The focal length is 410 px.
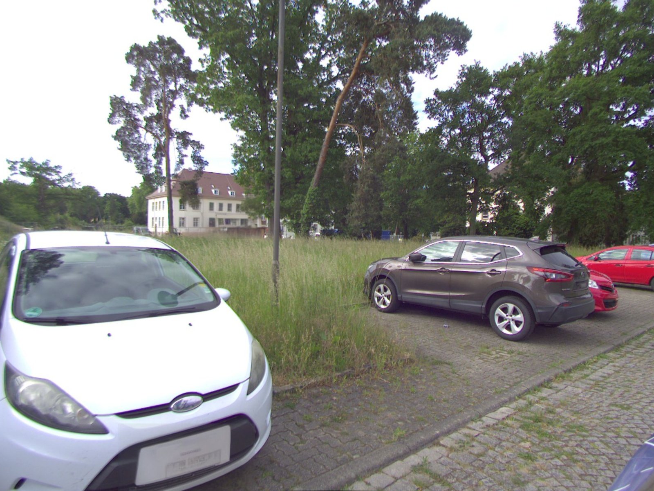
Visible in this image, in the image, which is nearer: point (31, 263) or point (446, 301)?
point (31, 263)

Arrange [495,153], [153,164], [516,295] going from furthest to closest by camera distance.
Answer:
[153,164] → [495,153] → [516,295]

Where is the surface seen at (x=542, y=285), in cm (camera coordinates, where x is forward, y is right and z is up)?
(607, 324, -58)

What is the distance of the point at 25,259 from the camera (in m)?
3.06

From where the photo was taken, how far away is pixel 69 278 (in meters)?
4.45

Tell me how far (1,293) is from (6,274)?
0.71 metres

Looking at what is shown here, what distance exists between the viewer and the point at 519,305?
6324mm

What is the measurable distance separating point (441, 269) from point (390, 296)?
142 centimetres

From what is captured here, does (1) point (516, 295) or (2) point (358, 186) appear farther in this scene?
(2) point (358, 186)

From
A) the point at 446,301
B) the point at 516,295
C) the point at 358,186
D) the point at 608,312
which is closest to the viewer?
the point at 516,295

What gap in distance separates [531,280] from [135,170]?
4551 centimetres

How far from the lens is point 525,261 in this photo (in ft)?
20.7

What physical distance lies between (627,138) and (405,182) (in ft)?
110

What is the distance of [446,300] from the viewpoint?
726 cm

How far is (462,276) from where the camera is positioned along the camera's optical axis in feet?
22.9

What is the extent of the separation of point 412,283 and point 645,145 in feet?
134

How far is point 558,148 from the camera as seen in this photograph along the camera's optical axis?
151 ft

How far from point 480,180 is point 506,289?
2901 centimetres

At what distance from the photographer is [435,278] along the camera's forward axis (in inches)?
290

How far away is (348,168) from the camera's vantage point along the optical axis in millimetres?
30096

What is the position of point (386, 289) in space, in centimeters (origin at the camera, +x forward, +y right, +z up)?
(833, 122, -88)

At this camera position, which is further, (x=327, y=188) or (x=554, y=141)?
(x=554, y=141)

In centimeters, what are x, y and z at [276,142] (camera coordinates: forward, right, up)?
(556, -69, 136)
